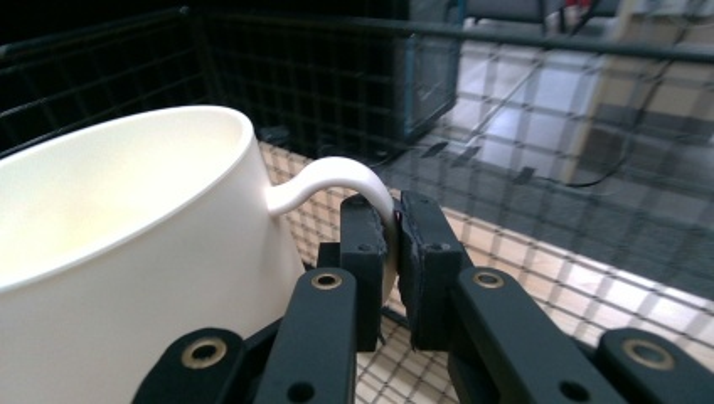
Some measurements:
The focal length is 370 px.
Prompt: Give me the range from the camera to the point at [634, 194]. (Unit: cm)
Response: 125.4 centimeters

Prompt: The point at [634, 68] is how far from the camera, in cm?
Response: 109.0 centimeters

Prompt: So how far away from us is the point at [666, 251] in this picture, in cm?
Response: 99.9 centimeters

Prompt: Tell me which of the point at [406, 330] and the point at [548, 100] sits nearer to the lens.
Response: the point at [406, 330]

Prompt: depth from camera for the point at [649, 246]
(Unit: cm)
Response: 101.9 centimeters

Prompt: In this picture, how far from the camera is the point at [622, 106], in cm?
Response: 116.0 centimeters

